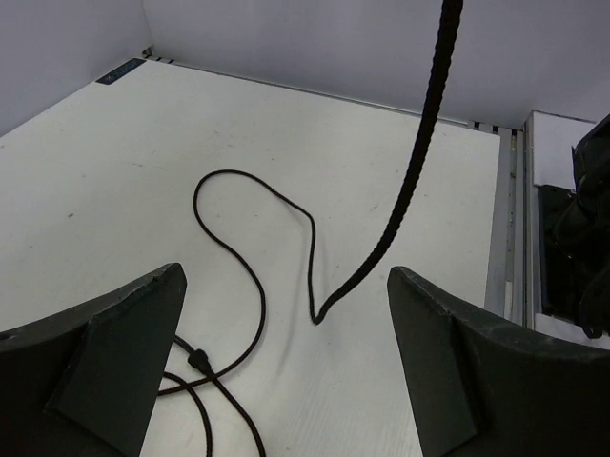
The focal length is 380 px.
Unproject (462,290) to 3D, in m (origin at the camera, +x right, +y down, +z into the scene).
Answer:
(0.173, 0.062, 0.390)

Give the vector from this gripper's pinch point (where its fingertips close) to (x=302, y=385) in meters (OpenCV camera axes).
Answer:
(0.010, 0.117, 0.176)

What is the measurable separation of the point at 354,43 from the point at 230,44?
24.4 centimetres

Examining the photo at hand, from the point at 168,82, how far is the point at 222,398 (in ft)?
1.875

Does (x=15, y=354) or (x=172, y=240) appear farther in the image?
(x=172, y=240)

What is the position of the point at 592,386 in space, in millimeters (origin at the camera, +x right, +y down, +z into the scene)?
(38, 20, 47)

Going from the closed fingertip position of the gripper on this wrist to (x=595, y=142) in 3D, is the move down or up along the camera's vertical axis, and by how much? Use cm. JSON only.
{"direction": "up", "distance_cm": 10.2}

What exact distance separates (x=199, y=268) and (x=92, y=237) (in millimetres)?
139

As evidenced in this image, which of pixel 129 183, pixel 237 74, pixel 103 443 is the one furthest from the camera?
pixel 237 74

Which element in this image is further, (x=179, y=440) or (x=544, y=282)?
(x=544, y=282)

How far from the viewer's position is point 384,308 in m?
0.375

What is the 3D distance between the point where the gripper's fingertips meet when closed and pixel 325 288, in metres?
0.247

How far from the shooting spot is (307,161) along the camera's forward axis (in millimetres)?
528

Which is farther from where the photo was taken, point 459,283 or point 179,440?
point 459,283

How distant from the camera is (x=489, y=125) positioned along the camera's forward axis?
2.067 ft

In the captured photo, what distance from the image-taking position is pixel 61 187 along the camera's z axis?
19.23 inches

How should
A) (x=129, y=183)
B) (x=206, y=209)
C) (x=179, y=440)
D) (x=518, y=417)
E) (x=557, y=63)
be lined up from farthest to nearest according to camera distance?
(x=557, y=63) > (x=129, y=183) > (x=206, y=209) > (x=179, y=440) > (x=518, y=417)

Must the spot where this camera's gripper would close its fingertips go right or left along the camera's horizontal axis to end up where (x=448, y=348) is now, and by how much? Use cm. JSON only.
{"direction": "right", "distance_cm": 4.2}

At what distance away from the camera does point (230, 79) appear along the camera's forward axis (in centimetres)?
68.4

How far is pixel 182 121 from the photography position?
23.28 inches

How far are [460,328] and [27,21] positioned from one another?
723 millimetres

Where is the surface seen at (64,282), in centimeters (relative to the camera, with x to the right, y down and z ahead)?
(-24.6, 5.3, 39.1)

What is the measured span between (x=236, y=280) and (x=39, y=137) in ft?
1.351

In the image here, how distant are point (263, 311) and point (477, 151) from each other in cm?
39.9

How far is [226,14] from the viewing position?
2.227ft

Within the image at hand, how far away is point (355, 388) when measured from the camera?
324 mm

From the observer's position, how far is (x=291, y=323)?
365 mm
